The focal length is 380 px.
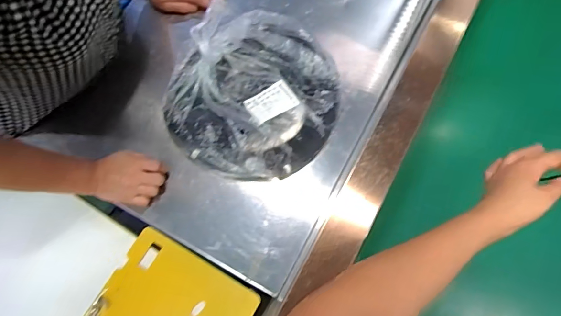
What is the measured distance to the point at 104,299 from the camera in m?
0.590

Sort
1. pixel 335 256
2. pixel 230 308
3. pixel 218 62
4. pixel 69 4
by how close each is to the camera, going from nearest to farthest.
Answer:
pixel 335 256
pixel 69 4
pixel 230 308
pixel 218 62

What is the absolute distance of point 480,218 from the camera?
0.409 m

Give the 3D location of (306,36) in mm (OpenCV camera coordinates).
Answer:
(44, -208, 651)

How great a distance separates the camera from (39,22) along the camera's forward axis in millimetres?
447

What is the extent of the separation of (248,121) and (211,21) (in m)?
0.184

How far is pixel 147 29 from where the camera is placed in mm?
762

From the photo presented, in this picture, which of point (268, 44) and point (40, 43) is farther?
point (268, 44)

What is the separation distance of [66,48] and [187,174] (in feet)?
0.845

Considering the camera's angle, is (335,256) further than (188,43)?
No

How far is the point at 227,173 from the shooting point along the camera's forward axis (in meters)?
0.627

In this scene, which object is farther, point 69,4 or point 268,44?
point 268,44

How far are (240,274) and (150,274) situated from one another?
0.477 feet

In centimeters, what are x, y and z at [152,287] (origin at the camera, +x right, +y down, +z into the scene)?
(-20.4, 20.7, 59.7)

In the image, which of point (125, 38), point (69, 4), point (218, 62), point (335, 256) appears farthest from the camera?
point (125, 38)

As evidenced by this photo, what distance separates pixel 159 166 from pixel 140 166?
30 mm

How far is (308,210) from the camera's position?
2.062 ft

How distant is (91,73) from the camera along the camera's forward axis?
25.83 inches

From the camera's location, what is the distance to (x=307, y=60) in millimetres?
631

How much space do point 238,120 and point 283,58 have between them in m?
0.151

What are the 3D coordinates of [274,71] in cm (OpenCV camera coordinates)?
(-1.1, -15.3, 67.3)

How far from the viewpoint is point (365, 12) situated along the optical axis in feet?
2.525

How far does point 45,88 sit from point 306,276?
49.2 centimetres
